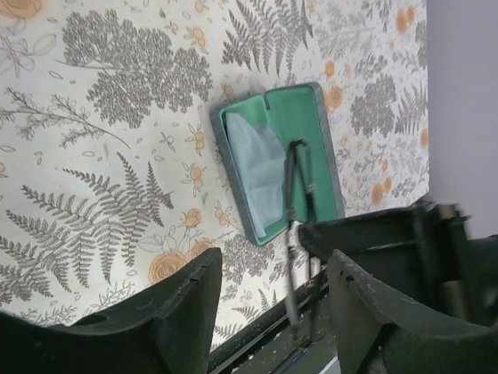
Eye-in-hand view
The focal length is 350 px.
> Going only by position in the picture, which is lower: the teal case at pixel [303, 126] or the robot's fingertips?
The robot's fingertips
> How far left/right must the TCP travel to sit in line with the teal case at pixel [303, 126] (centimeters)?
Right 2.7 cm
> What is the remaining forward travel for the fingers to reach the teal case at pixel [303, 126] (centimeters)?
21.9 cm
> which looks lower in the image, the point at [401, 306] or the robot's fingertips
The point at [401, 306]
